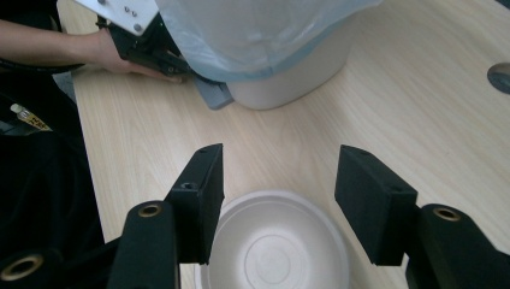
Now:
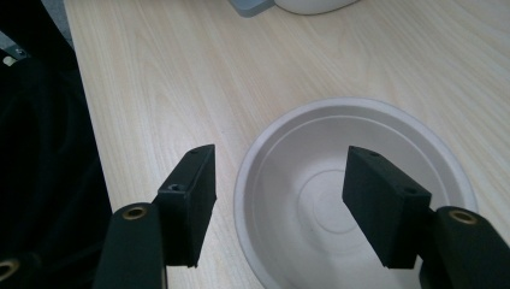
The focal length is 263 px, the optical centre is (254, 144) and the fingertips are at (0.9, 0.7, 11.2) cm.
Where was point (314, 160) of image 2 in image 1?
[258, 228]
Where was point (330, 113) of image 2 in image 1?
[273, 195]
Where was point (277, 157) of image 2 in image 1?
[231, 226]
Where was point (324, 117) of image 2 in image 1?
[269, 198]
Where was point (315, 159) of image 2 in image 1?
[259, 227]
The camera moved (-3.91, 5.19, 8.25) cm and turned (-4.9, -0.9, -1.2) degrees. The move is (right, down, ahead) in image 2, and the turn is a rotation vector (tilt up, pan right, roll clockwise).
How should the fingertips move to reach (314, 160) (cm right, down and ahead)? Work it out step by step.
Same point in image 1: (258, 228)
Lens distortion: small
With the camera's turn undone = (258, 228) rotated by (4.9, 0.9, 1.2) degrees = (261, 204)
Parallax in x = 261 - 314 = -53 px
Pixels from centre = 261 - 254 = 7 px
Depth = (focal length * move right - pixels from centre * move ahead) / parallax = (263 * (-3.91) - 7 * 8.25) / (-53) = (-1028.33 - 57.75) / (-53) = -1086.08 / (-53) = 20.5 cm
Right of the camera = (x - centre x) * depth / focal length = (314 - 254) * 20.5 / 263 = 4.7 cm
Down from the camera = (y - centre y) * depth / focal length = (160 - 144) * 20.5 / 263 = 1.2 cm
Offset = (right, down, depth) - fingertips = (4.7, 1.2, 20.5) - (0.9, 0.7, 11.2) = (3.8, 0.5, 9.3) cm
Between the fingers? no
